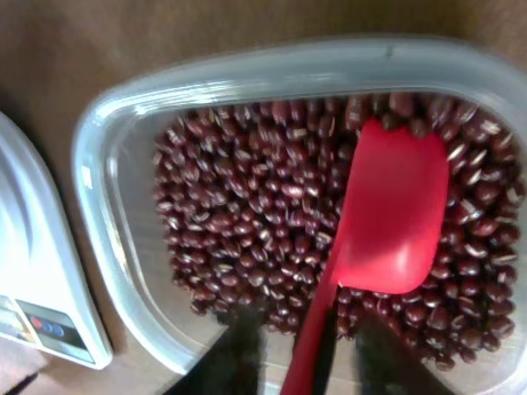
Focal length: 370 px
[INFO] the scoop at (x=388, y=236) forward separation from fingertips along the approach axis: 22 mm
[INFO] gripper-frame up/down to the scoop at (x=388, y=236): up: 13 mm
[INFO] the white digital kitchen scale at (x=16, y=268) depth (from camera): 255 mm
[INFO] the scoop at (x=388, y=236) L/R of the gripper: right
[INFO] sideways offset of the white digital kitchen scale at (x=16, y=268) from fingertips: left: 208 mm
